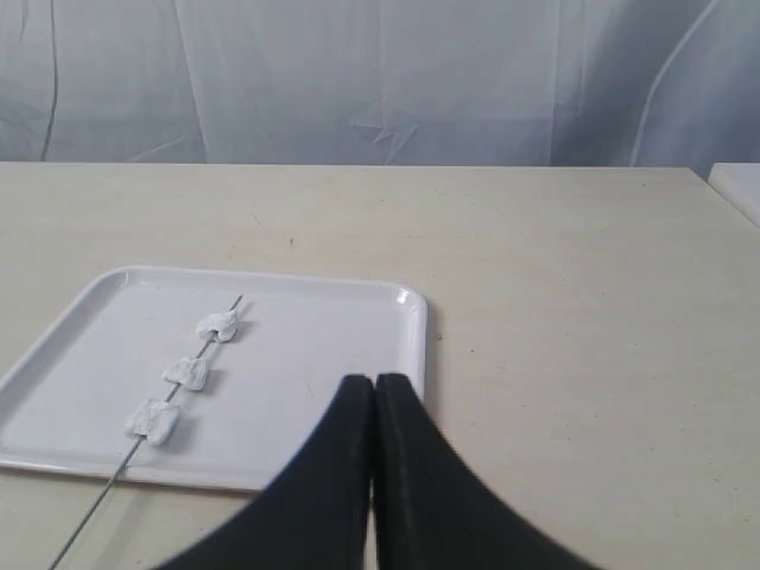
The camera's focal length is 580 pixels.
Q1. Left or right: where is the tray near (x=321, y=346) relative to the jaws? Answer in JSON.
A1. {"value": "left"}

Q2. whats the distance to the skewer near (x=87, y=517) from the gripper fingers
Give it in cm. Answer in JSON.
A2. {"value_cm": 25}

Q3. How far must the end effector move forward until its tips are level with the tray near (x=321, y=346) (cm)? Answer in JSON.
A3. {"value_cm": 26}

